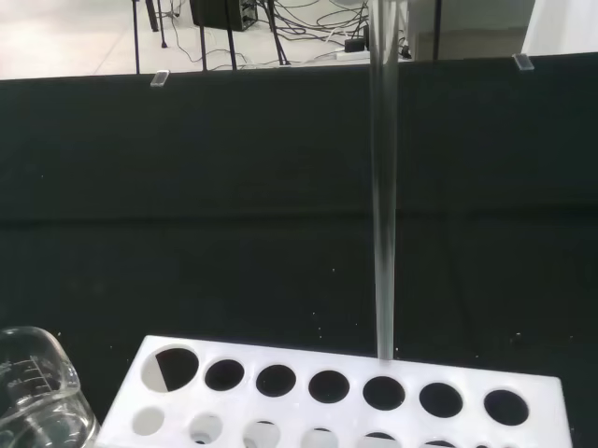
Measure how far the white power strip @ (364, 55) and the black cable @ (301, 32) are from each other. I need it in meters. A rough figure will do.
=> 0.42
